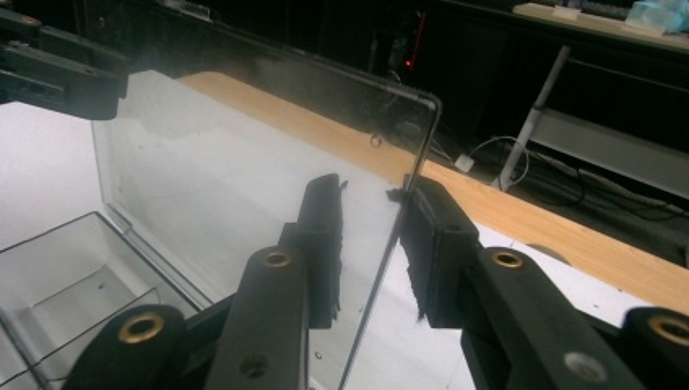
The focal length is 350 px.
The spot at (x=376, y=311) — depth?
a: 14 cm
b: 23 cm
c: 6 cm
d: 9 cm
b
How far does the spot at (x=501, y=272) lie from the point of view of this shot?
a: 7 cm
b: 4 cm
a
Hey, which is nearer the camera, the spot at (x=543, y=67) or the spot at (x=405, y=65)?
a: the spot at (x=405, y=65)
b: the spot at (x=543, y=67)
b
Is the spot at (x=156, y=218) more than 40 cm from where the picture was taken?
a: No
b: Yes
a
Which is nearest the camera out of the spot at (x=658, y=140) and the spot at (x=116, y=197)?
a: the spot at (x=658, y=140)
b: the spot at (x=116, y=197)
b
